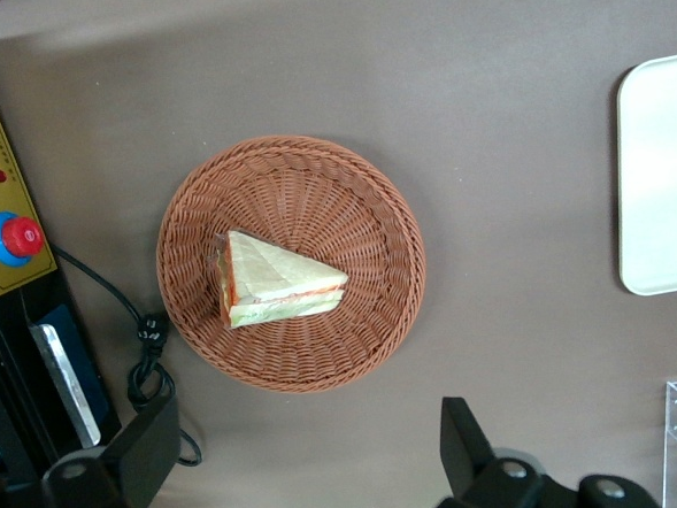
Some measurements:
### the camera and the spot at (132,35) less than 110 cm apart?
Yes

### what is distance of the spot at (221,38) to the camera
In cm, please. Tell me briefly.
Relative to the camera, the spot at (221,38) sits at a depth of 47.4 cm.

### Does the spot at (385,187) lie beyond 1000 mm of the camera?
No

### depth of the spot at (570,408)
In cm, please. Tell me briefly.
The spot at (570,408) appears at a camera distance of 58.0 cm.

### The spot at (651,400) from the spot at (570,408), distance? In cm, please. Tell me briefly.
Measured in 3D, the distance from the spot at (651,400) to the spot at (570,408) is 10.5 cm.

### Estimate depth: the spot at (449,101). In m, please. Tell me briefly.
From the lens, the spot at (449,101) is about 0.482 m away.

